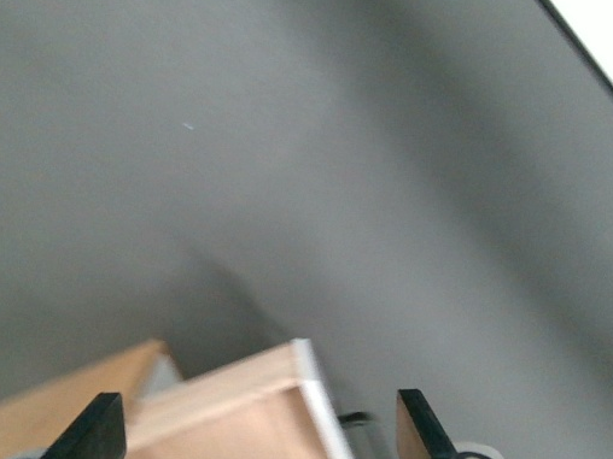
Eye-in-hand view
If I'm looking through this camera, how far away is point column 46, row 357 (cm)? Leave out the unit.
53.9
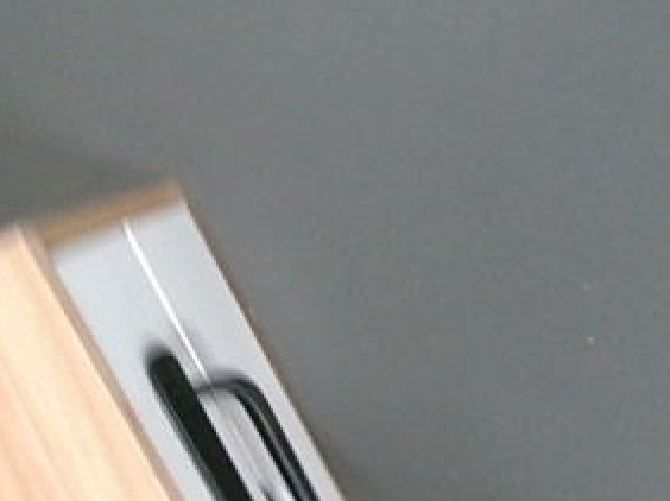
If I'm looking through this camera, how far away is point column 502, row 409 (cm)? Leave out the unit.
53.9
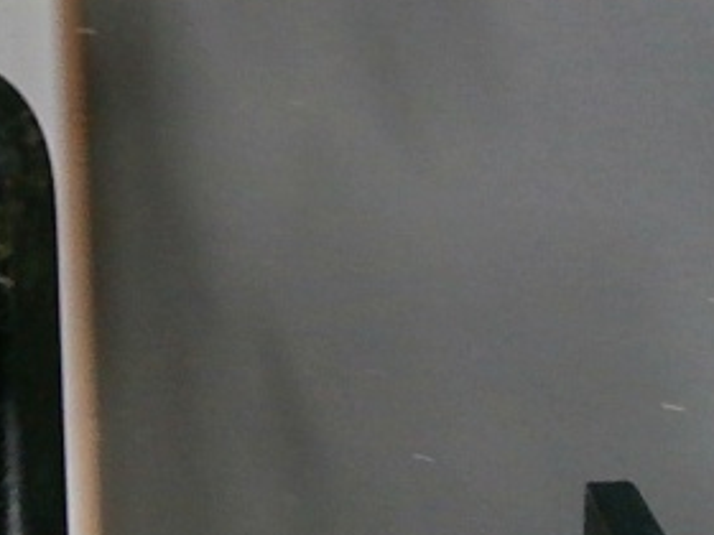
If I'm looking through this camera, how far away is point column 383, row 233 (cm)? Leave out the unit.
27.9
